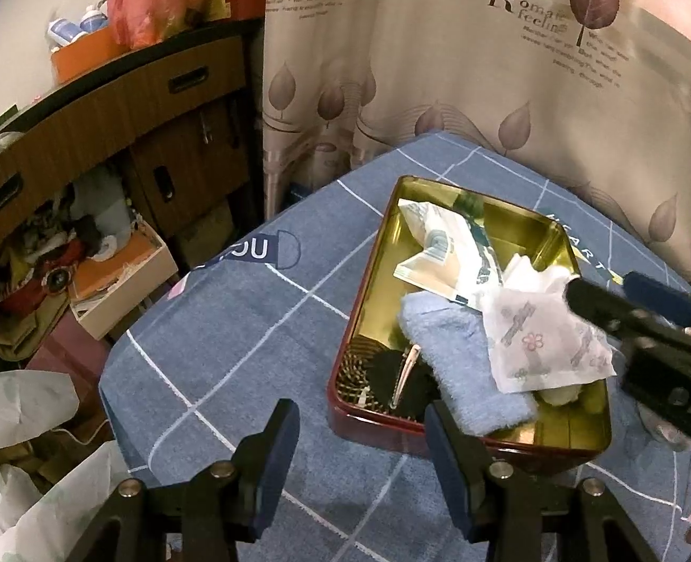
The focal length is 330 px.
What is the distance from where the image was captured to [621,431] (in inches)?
6.83

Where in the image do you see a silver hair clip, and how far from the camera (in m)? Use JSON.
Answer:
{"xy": [405, 373], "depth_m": 0.182}

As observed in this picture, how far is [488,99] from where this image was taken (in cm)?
42.9

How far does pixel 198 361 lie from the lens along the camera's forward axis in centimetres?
20.9

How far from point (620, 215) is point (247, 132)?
81.7cm

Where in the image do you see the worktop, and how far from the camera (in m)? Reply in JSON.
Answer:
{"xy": [238, 336], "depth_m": 0.226}

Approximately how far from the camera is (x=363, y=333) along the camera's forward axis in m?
0.228

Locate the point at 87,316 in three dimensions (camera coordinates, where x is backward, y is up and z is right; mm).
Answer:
(-561, -58, -585)

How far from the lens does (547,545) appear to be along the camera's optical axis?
0.123 metres

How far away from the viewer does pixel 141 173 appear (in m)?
0.579

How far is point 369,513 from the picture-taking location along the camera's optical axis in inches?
5.76

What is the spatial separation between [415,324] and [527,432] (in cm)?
11.0

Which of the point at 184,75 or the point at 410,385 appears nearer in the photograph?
the point at 410,385

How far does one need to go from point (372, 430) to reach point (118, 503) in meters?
0.130

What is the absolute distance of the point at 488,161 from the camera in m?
0.448

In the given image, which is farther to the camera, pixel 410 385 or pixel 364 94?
pixel 364 94

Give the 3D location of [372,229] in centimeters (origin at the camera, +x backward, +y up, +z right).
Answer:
(-31.4, 5.0, 2.6)

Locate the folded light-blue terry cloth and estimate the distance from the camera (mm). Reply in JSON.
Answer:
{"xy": [452, 368], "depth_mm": 183}

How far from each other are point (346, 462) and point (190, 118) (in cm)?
71.7

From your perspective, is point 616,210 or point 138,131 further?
point 138,131
